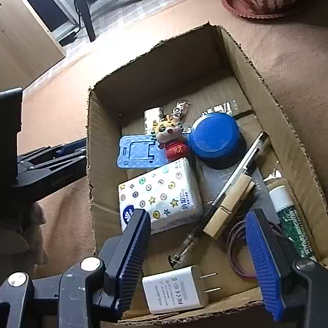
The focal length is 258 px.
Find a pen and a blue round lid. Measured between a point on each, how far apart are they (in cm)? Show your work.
Pen: pixel (237, 175), depth ≈ 22.4 cm
Blue round lid: pixel (214, 139), depth ≈ 24.2 cm
Offset across the image ≈ 3.7 cm
Depth offset = 24.2 − 22.4 = 1.8 cm
Total distance = √(offset across the image² + depth offset²) = √(3.7² + 1.8²) = 4.1 cm
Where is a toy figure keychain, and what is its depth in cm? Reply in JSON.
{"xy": [170, 136], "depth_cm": 24.4}
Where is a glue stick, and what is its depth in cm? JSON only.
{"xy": [287, 214], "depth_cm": 18.6}
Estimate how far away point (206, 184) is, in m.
0.241
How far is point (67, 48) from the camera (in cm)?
52.6
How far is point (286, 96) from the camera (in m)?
0.261
